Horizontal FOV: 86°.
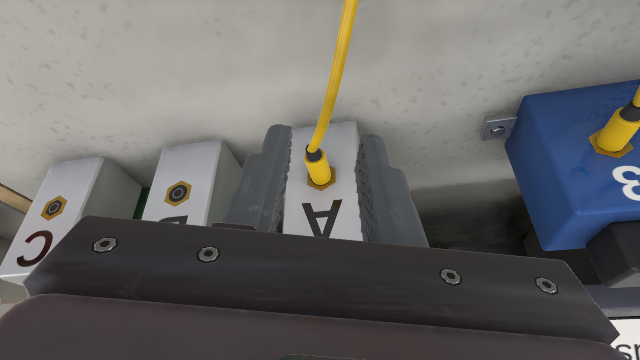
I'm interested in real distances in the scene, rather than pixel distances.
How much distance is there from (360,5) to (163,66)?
12.9cm

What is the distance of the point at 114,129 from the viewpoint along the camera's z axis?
274 mm

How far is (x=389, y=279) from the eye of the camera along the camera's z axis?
7.0cm

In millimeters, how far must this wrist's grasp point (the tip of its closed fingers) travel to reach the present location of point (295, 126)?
114

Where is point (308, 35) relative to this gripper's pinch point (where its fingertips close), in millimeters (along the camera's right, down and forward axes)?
(-9, -70, 41)

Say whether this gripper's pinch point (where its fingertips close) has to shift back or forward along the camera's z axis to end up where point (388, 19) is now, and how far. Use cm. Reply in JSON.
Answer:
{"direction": "forward", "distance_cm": 3.3}

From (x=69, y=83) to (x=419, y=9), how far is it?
9.08 inches

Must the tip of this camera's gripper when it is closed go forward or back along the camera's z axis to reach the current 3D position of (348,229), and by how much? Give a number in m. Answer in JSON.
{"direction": "forward", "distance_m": 0.053}

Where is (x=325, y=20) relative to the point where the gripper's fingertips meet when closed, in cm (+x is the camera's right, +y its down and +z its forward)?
(0.1, -7.6, 3.3)

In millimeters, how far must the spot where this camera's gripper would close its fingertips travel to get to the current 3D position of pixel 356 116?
108

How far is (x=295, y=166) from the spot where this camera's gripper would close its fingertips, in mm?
90

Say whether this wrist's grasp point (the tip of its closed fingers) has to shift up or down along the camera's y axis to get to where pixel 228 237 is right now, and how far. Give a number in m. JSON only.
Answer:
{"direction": "down", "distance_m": 0.027}

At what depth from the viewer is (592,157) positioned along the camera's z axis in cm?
20.9

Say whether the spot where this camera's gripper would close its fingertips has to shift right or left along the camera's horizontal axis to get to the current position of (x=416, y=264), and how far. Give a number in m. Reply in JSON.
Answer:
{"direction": "right", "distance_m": 0.019}

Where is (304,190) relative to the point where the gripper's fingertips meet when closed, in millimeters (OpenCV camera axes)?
(-13, 22, 75)

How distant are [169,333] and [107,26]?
207mm

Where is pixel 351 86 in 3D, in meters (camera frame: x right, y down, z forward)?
(0.022, -0.064, 0.237)

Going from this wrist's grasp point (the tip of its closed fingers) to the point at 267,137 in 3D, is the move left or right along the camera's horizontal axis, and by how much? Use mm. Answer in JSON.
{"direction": "left", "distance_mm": 24}

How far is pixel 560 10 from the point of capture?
7.55 inches

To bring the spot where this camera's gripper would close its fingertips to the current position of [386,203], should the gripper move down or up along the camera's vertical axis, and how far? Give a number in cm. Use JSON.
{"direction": "down", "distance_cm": 2.3}
